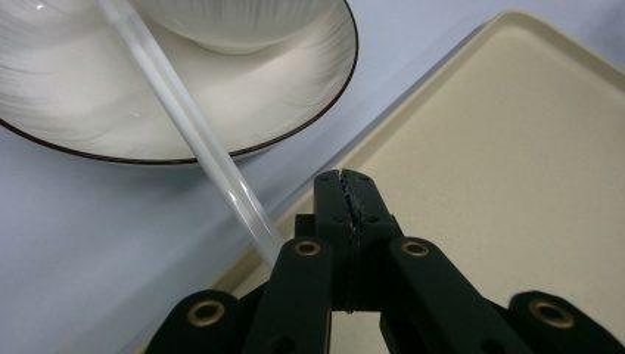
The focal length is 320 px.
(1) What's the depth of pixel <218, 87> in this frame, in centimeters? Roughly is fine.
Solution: ~17cm
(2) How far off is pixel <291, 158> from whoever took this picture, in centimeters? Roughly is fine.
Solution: ~17cm
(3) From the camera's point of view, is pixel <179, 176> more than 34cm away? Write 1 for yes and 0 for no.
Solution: 0
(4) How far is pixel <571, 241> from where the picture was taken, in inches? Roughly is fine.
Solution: ~7in
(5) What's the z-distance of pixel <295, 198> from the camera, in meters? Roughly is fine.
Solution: ~0.16m
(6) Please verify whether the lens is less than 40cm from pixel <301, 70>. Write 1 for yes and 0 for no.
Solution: 1
